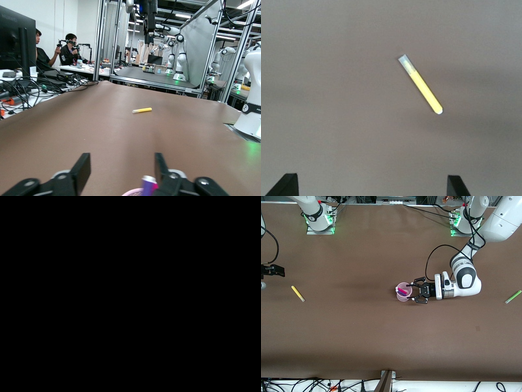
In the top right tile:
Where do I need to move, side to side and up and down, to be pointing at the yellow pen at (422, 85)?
right: 0.070 metres, then up: 0.031 metres
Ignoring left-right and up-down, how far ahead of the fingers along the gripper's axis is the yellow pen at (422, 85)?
0.316 metres
